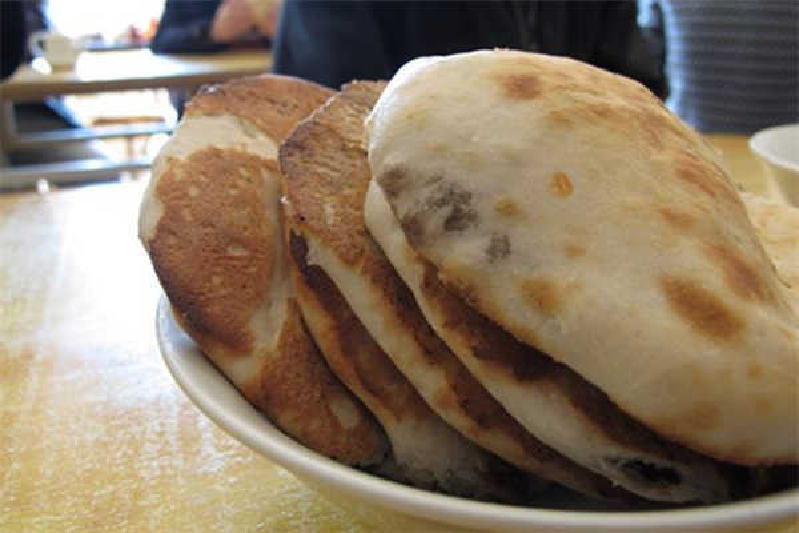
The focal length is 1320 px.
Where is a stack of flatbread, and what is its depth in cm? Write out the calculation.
Location: (486, 280)
Edge pixels: (151, 184), (795, 365)
Size in the image = √((795 - 151)² + (365 - 184)²) = 669 px
Physical size ≈ 17.8 cm
Distance from the camera = focal length · physical size / size in the image = 1320 · 17.8 / 669 = 35.1 cm
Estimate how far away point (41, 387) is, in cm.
52.3
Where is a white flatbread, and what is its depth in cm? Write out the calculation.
Location: (598, 243)
Edge pixels: (406, 67), (798, 423)
Size in the image = √((798 - 406)² + (423 - 67)²) = 530 px
Physical size ≈ 13.4 cm
Distance from the camera = focal length · physical size / size in the image = 1320 · 13.4 / 530 = 33.4 cm
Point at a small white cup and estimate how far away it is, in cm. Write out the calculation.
Location: (781, 157)
Edge pixels: (771, 128), (797, 205)
Size in the image = √((797 - 771)² + (205 - 128)²) = 81 px
Physical size ≈ 4.1 cm
Distance from the camera = focal length · physical size / size in the image = 1320 · 4.1 / 81 = 66.8 cm
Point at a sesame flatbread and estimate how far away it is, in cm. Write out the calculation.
Location: (388, 299)
Edge pixels: (292, 135), (595, 495)
Size in the image = √((595 - 292)² + (495 - 135)²) = 471 px
Physical size ≈ 13.0 cm
Distance from the camera = focal length · physical size / size in the image = 1320 · 13.0 / 471 = 36.4 cm
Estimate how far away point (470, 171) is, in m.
0.34
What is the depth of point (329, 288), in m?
0.38
